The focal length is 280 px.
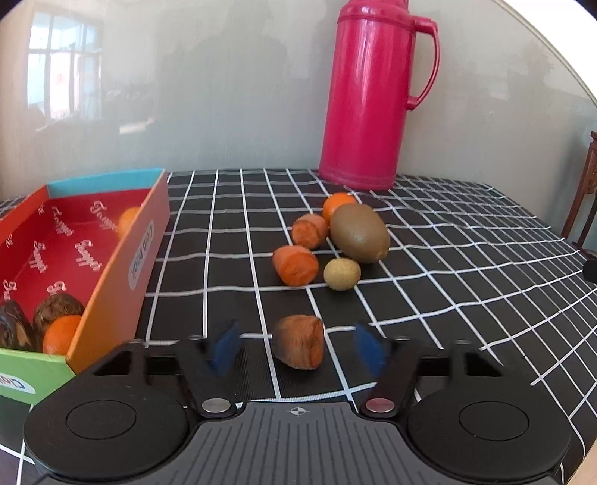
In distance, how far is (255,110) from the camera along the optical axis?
42.7 centimetres

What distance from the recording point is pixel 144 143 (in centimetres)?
40.8

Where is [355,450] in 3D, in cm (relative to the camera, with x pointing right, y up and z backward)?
(1.1, -3.9, -4.6)

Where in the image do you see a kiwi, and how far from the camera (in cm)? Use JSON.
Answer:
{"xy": [359, 233], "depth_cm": 22.6}

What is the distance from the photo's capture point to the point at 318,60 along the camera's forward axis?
39.6cm

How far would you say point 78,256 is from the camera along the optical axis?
0.205 m

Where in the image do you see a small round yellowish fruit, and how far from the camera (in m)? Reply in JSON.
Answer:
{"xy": [341, 274], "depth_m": 0.199}

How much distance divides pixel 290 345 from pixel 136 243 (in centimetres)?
12.0

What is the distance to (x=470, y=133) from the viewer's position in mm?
522

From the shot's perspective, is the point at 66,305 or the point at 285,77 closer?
the point at 66,305

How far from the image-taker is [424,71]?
430mm

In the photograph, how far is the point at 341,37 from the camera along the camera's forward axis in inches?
12.62

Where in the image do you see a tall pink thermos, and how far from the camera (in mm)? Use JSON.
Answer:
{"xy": [368, 93], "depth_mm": 345}

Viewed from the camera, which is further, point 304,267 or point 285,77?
point 285,77

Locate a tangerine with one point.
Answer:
(336, 202)

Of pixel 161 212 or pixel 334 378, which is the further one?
pixel 161 212

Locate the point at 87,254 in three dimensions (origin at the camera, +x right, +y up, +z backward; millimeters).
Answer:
(-200, 2, -209)

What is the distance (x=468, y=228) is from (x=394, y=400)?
35.8 centimetres

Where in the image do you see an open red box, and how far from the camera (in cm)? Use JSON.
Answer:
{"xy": [112, 276], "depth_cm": 12.1}

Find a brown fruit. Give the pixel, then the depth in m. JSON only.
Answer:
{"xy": [299, 346], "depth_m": 0.136}

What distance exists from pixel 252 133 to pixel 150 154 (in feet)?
0.612

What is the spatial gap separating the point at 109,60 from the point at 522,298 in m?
0.679

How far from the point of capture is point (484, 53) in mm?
409
